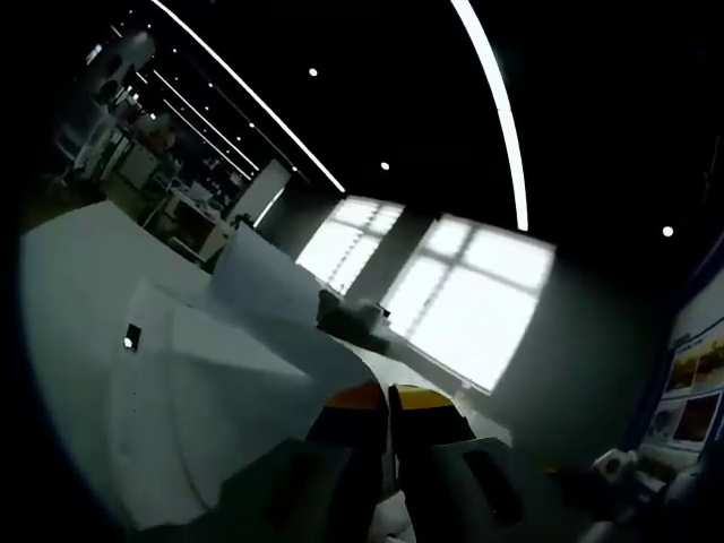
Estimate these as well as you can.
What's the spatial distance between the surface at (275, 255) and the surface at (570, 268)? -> Roughly 290.1 centimeters.
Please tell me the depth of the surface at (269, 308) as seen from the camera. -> Roughly 35.9 centimeters.
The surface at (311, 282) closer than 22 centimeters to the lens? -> No.
